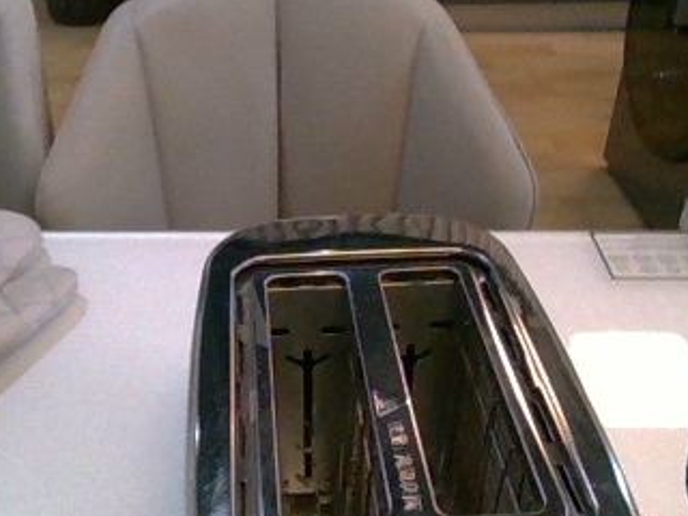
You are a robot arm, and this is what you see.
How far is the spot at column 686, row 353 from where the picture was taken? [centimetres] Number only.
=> 67.5
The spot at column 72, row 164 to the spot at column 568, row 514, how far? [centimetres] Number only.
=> 64.9
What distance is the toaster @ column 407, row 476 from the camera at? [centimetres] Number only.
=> 30.7
